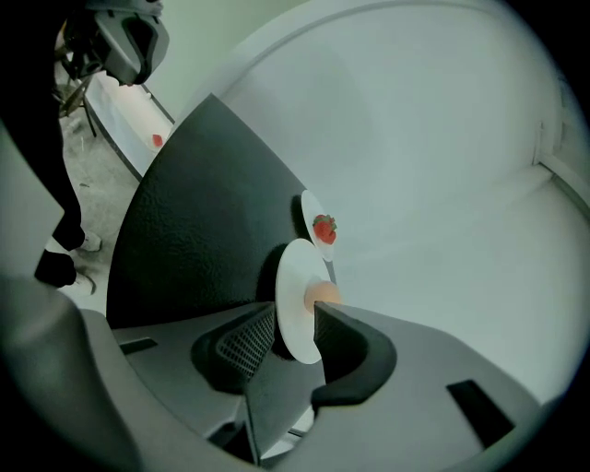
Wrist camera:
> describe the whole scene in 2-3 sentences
A gray gripper with black fingers reaches over a black table that has two white plates with food-like items on them. Plain pale walls fill the right side of the view. At the left, someone or something in black legwear and light shoes is by the table, with more dark equipment above and another light surface holding a small red item behind.
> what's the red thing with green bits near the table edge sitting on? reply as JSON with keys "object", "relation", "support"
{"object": "strawberry-like red item", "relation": "on", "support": "white plate"}
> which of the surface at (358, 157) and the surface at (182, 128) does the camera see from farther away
the surface at (358, 157)
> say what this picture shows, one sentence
A fisheye wrist view of a gripper over a dark tabletop with two white plates, one holding a red strawberry-like item and the other a round peach-colored object.
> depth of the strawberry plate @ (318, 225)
It's roughly 10.0 in from the lens.
